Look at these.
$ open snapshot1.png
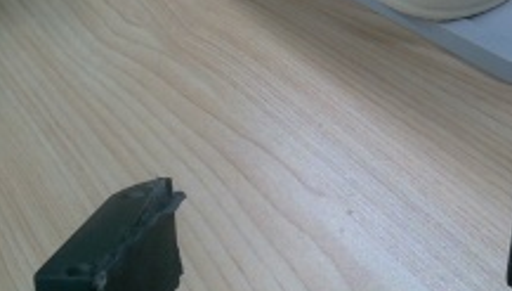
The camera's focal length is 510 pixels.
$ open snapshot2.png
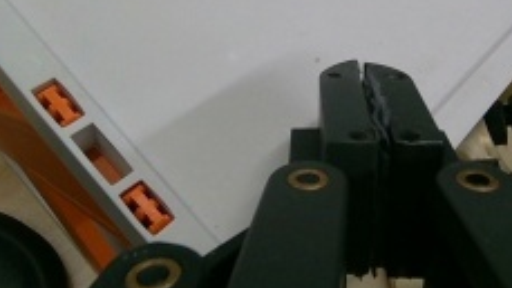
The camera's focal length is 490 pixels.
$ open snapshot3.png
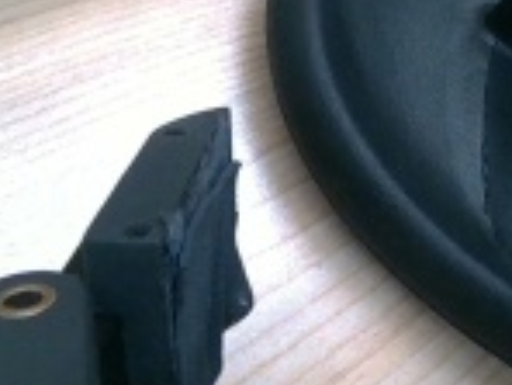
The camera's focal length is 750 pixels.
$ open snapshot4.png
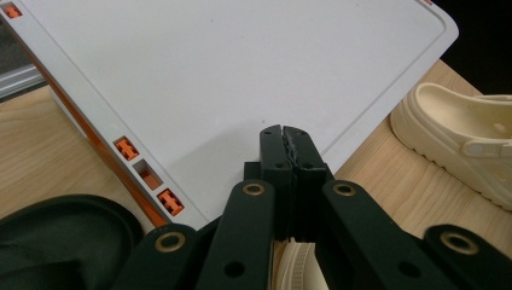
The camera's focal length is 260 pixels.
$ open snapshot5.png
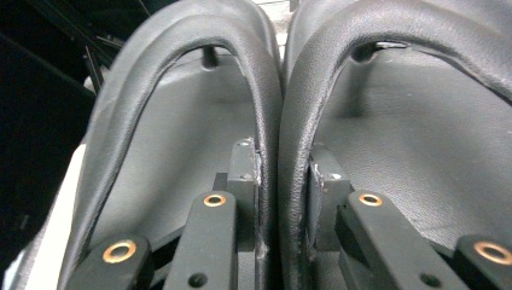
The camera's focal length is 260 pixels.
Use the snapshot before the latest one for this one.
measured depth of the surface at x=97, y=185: 0.251 m
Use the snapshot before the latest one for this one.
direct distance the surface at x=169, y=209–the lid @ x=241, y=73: 0.074 m
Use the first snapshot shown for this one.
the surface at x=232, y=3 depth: 0.284 m
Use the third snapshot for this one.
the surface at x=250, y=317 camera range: 0.154 m
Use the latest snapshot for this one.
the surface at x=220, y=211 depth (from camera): 0.069 m
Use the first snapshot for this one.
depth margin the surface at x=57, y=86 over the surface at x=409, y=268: 0.114 m
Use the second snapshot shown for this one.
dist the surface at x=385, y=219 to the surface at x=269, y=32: 0.058 m
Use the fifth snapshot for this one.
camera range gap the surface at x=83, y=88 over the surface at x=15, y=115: 0.248 m
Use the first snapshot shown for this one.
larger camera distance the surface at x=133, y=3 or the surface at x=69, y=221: the surface at x=133, y=3
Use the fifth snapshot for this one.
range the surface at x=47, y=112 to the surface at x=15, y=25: 0.329 m
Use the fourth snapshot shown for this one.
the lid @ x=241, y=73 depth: 0.131 m
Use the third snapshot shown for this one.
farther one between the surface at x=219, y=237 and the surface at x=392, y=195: the surface at x=392, y=195
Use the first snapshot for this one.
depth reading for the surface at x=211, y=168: 0.225 m
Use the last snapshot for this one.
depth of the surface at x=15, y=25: 0.977 m
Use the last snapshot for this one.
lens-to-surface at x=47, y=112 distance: 1.066 m
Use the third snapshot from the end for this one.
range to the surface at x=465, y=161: 0.160 m
